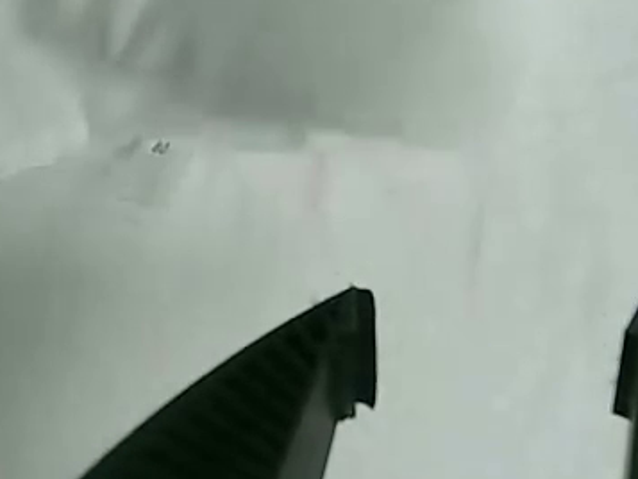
The spot at (25, 138) is at a depth of 19.4 centimetres.
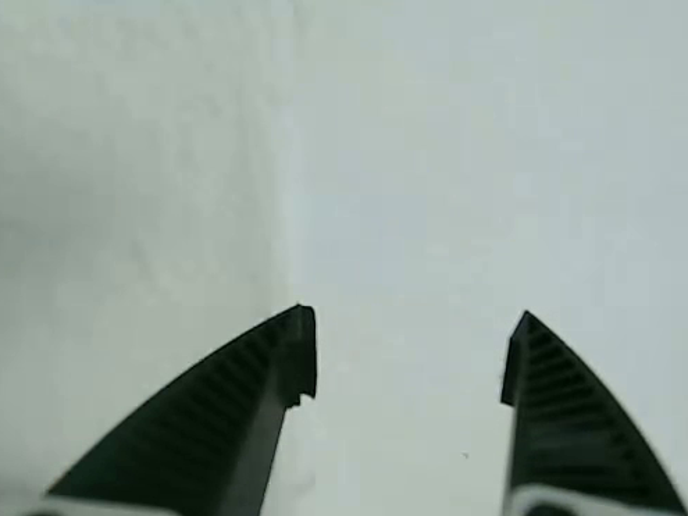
The spot at (318, 276) is at a depth of 24.4 centimetres.
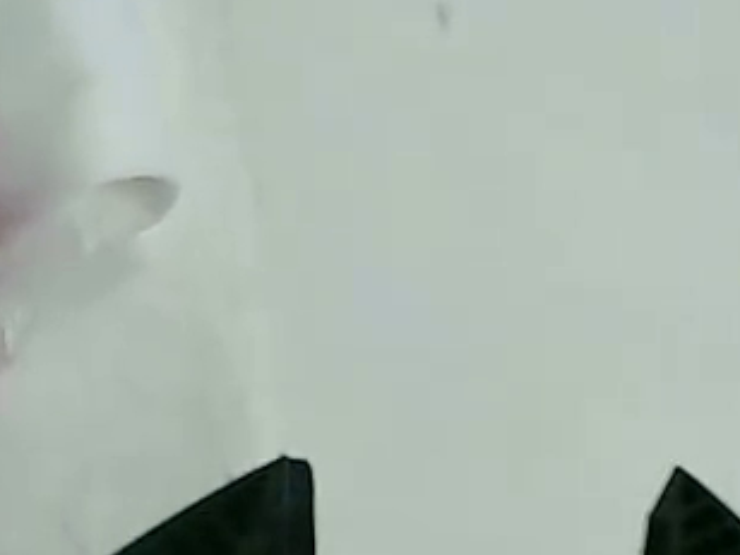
The spot at (294, 282) is at a depth of 31.3 centimetres.
